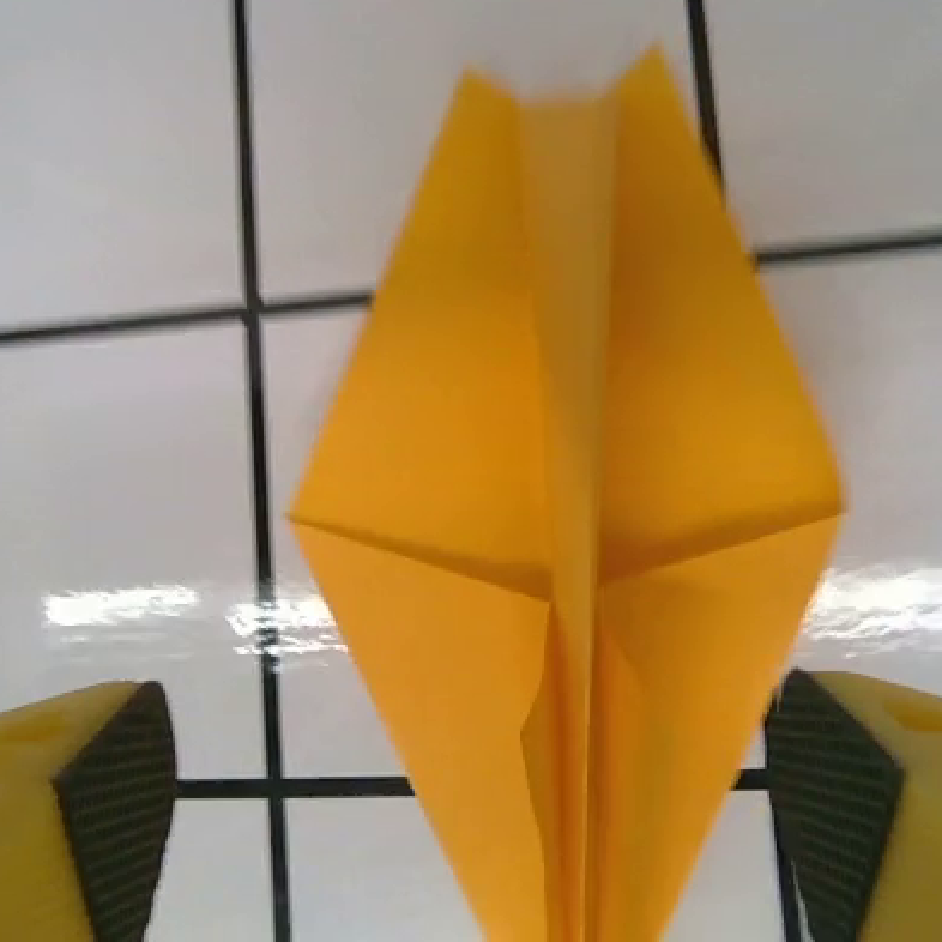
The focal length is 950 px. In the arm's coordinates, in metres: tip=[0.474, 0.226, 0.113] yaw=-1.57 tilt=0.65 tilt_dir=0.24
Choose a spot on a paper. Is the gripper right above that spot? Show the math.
Paper: pixel (566, 509)
Going straight down, the gripper lands at: (552, 631)
Offset right in the picture ~ 0.004 m
Offset up in the picture ~ 0.023 m
Picture right, in the arm's axes = (cos(yaw), sin(yaw)) = (cos(-1.57), sin(-1.57)) = (0.001, -1.000)
Picture up, in the arm's axes = (-sin(yaw), cos(yaw)) = (1.000, 0.001)
Move = offset right * picture right + offset up * picture up = 0.004 * (0.001, -1.000) + 0.023 * (1.000, 0.001) = (0.023, -0.004) m
New position = tip + move = (0.474, 0.226) + (0.023, -0.004) = (0.497, 0.222) m
Distance to move = sqrt(0.023**2 + (-0.004)**2) = 0.023 m
Lined up (within 0.02 m)? 0.023 >= 0.02, so no
